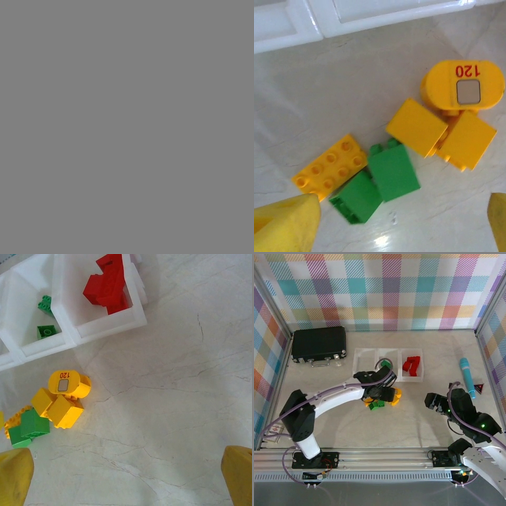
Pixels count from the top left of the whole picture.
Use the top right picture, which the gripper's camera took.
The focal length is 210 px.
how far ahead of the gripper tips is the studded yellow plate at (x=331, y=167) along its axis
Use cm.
around 7.5 cm
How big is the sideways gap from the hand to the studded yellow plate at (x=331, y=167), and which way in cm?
left 6.1 cm
